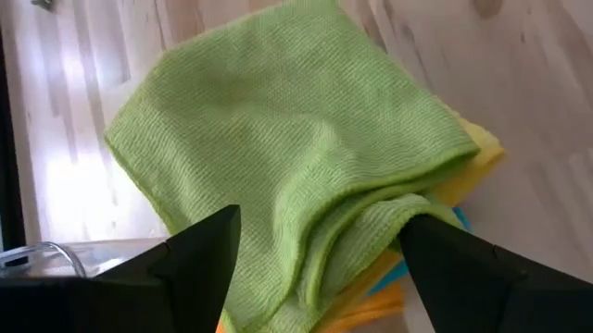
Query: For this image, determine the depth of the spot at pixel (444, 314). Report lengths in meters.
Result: about 0.080 meters
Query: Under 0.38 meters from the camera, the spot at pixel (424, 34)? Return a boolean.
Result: true
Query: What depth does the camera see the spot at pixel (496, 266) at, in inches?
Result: about 2.5 inches
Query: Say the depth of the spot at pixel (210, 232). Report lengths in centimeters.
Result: about 8.1 centimeters
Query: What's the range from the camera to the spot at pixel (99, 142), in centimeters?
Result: about 29.9 centimeters
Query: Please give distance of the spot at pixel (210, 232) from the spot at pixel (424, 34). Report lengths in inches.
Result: about 7.7 inches
